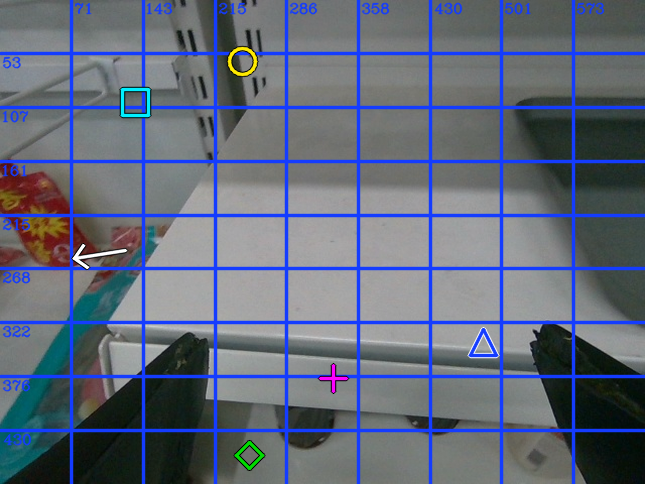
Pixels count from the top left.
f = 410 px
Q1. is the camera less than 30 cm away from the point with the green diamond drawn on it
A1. No.

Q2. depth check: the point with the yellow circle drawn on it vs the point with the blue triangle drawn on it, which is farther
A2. The point with the yellow circle drawn on it.

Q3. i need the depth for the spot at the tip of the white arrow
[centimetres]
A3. 59.0 cm.

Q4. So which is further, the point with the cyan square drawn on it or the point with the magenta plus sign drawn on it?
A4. The point with the cyan square drawn on it.

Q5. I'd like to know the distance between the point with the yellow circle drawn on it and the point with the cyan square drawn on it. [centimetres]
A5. 14.2 cm.

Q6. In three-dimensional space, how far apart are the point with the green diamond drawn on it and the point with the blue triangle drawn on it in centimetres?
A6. 35.3 cm.

